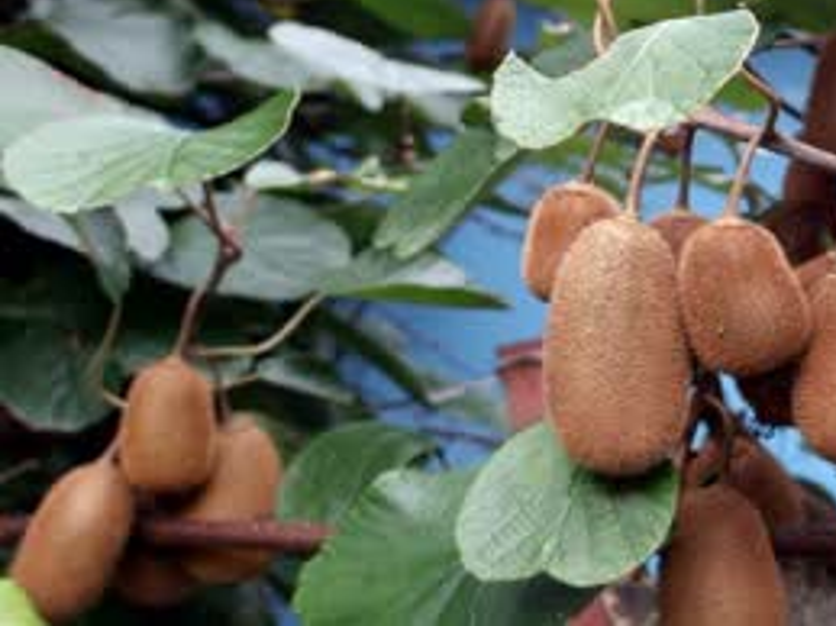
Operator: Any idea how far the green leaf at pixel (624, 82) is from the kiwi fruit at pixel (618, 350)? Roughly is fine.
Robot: Roughly 8 cm in a straight line.
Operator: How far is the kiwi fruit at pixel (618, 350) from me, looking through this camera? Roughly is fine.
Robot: About 77 cm.
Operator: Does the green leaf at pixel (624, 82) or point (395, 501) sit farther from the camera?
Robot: point (395, 501)
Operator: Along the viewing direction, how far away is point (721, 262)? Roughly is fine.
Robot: I'd estimate 78 cm.
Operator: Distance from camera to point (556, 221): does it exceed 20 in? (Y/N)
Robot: Y.
